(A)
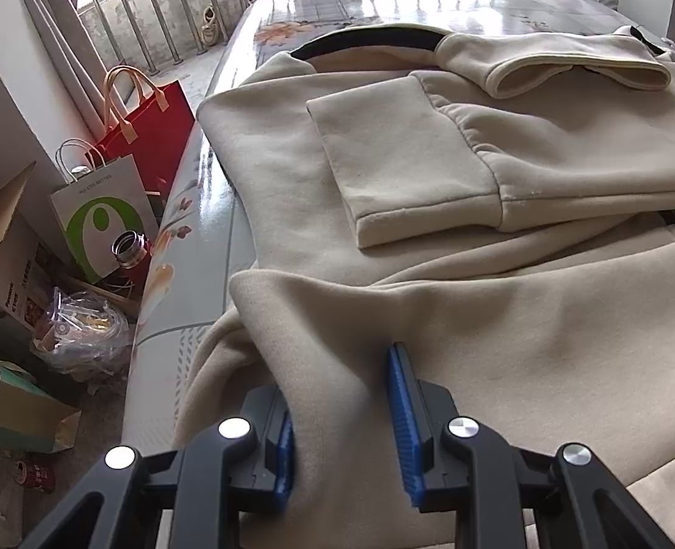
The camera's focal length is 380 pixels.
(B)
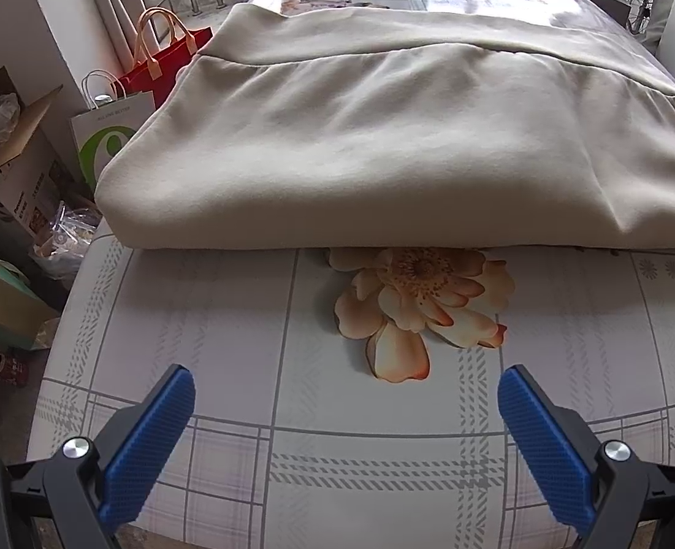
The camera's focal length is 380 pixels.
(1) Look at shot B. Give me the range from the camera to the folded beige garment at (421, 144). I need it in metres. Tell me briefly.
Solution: 0.178 m, roughly.
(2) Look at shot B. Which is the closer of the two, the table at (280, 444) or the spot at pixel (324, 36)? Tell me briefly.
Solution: The table at (280, 444), by the look of it.
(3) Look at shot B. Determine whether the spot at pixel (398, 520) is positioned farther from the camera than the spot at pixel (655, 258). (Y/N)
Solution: N.
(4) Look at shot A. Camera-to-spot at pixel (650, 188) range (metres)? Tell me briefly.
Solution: Around 0.131 m.
